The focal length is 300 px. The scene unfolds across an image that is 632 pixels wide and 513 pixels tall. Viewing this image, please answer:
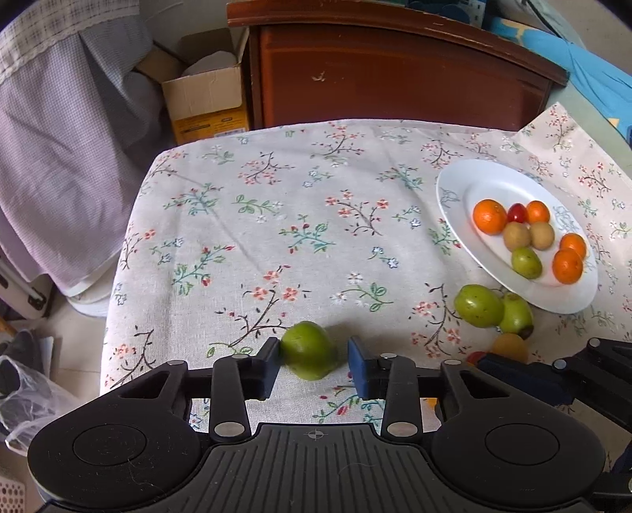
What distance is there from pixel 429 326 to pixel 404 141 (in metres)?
0.229

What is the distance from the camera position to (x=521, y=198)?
27.4cm

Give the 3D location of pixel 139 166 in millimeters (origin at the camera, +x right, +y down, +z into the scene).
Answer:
(-286, -171, 391)

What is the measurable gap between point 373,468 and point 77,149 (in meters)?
0.475

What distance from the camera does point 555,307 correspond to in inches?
7.07

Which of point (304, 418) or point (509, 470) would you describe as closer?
point (509, 470)

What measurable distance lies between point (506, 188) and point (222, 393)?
1.140 ft

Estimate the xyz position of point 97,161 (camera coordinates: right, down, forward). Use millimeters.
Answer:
(-316, -161, 316)

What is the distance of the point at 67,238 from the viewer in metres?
0.348

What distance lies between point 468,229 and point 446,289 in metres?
0.065

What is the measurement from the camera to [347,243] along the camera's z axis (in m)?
0.224

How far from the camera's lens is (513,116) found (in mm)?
337

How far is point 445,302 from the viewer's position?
19.4 centimetres

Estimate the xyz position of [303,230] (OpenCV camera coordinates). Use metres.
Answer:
(-0.011, -0.033, 0.231)

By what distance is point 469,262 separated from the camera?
220mm

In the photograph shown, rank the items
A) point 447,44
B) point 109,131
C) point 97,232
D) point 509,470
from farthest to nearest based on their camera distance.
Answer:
point 97,232 → point 109,131 → point 447,44 → point 509,470

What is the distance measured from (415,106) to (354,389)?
1.131 feet

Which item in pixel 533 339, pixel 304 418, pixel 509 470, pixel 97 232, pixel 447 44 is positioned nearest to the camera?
pixel 509 470

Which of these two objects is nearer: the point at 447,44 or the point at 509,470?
the point at 509,470

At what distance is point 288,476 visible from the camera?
47 millimetres

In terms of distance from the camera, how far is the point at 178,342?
0.551 ft

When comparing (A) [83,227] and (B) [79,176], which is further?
(A) [83,227]

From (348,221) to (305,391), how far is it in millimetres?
142
